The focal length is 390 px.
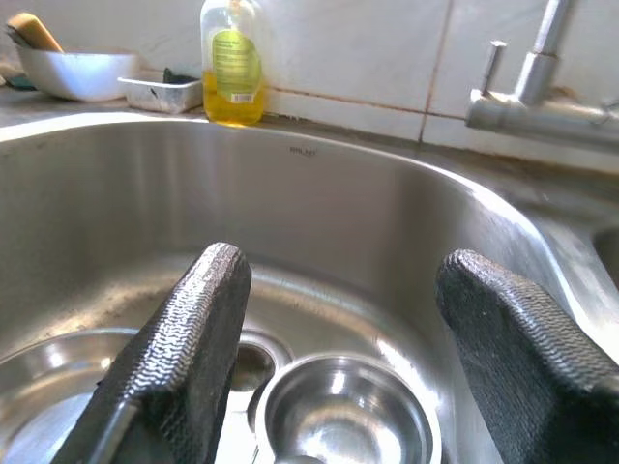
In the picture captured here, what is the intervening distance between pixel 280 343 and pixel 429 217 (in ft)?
0.685

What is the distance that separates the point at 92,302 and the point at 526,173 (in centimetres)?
47.2

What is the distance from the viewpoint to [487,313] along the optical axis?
3.02 inches

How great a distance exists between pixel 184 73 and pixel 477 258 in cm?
51.2

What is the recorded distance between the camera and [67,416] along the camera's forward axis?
1.074ft

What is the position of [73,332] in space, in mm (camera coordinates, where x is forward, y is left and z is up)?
(371, 225, -99)

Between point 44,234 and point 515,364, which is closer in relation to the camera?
point 515,364

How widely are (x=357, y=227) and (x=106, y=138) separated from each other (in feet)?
0.923

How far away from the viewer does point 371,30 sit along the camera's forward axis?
0.412 metres

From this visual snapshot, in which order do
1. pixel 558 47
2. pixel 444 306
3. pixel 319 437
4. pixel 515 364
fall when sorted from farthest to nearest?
pixel 319 437
pixel 558 47
pixel 444 306
pixel 515 364

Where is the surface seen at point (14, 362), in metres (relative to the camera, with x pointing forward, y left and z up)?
(0.342, 0.259, -0.117)

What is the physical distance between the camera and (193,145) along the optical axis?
0.449 metres

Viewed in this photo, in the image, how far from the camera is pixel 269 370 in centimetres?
40.0

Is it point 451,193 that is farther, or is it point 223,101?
point 223,101

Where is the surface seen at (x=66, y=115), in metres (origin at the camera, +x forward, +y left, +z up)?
(0.412, 0.258, 0.119)

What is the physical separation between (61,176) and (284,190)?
0.225 m

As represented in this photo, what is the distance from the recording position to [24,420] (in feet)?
1.053

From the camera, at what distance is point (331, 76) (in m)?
0.446

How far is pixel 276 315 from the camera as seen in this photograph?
18.00 inches

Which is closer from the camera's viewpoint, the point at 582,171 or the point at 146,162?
the point at 582,171

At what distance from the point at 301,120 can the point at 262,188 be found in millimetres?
96

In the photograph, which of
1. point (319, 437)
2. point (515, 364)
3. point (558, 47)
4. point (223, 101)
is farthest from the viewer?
point (223, 101)

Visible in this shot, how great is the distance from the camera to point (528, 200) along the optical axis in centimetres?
31.6
